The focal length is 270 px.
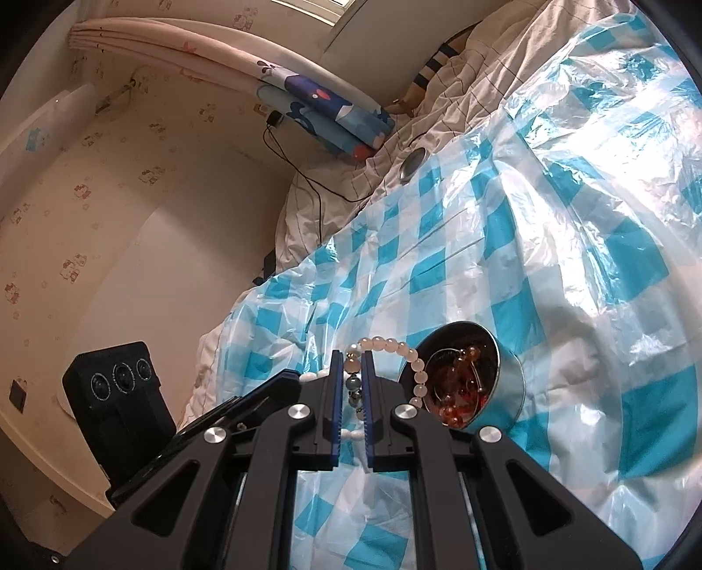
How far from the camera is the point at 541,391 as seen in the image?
0.140m

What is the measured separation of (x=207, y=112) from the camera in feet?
3.088

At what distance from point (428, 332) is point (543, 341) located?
0.137 m

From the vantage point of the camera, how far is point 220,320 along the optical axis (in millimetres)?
870

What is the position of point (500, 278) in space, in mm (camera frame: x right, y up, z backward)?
(140, 16, -229)

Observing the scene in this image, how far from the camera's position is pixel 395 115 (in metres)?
0.724

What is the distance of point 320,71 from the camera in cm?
64.4

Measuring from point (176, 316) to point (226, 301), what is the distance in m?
0.197

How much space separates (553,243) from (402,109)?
0.760 metres

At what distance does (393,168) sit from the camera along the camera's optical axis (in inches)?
25.86

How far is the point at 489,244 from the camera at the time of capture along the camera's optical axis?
259 mm

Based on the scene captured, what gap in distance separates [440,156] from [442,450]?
0.530 meters

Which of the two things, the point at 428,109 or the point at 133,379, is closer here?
the point at 133,379

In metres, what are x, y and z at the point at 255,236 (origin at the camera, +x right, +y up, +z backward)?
(-0.395, 0.235, -1.033)

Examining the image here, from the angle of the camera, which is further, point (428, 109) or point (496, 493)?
point (428, 109)

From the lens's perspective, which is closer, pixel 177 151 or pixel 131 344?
pixel 131 344

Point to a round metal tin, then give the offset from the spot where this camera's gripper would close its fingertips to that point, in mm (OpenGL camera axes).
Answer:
(511, 377), offset (108, -20, -27)

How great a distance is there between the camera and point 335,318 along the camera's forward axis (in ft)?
1.573
